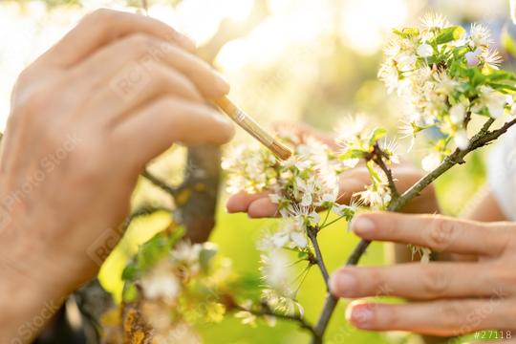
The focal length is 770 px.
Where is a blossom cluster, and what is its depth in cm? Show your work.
Location: (290, 185)
Edge pixels: (225, 155), (353, 213)
Span in pixels = sqrt((353 - 225)^2 + (213 - 155)^2) = 141 px
Real span ≈ 7.3 cm
Distance from the camera = focal length * real span / span in pixels = 770 * 7.3 / 141 = 39.9 cm
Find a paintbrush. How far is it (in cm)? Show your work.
Location: (252, 127)
Edge pixels: (218, 98), (289, 157)
Span in pixels = sqrt((289 - 218)^2 + (157 - 98)^2) = 92 px
Real span ≈ 4.6 cm
Distance from the camera = focal length * real span / span in pixels = 770 * 4.6 / 92 = 38.5 cm
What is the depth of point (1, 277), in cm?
34.7
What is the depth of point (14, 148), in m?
0.341
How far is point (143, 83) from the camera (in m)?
0.329
